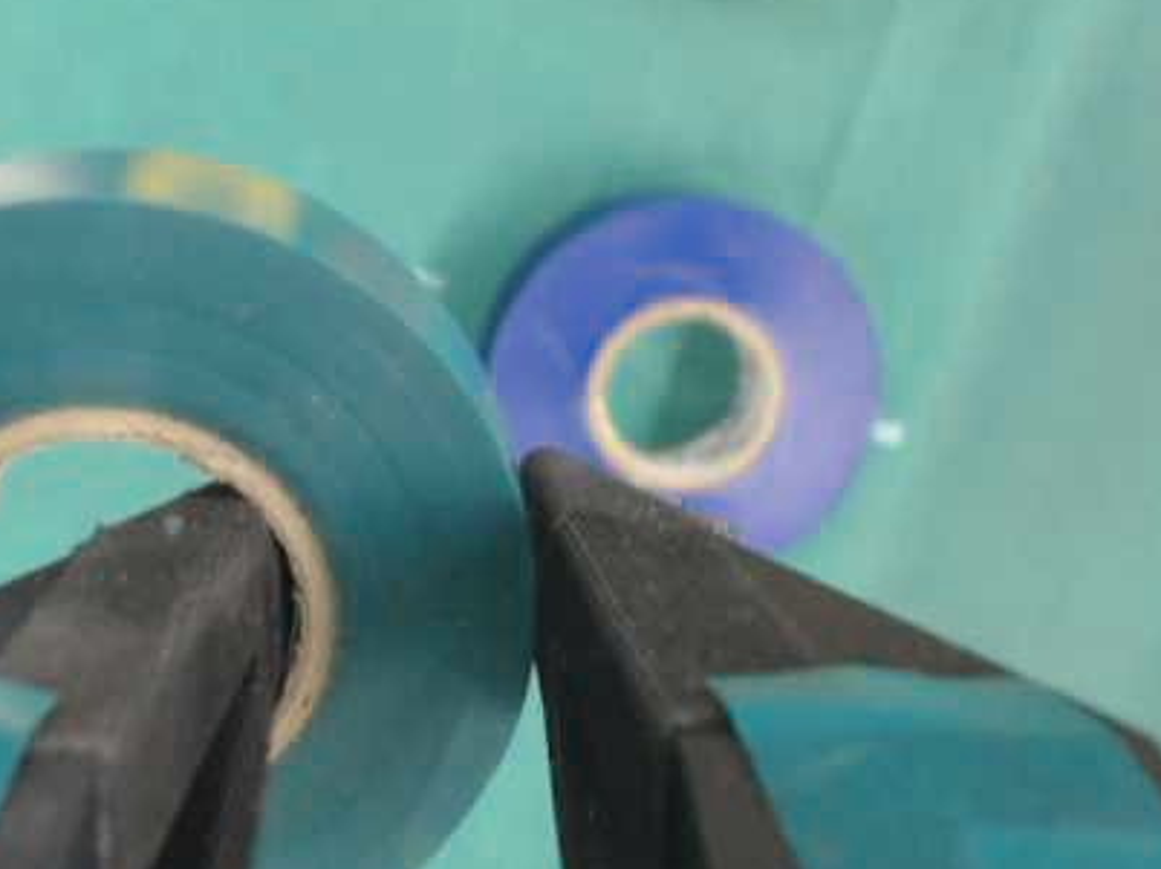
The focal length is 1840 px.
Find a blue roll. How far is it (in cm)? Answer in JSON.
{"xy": [657, 261], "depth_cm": 34.4}
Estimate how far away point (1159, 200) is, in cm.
36.8
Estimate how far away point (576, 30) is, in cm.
34.9
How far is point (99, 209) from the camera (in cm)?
13.8
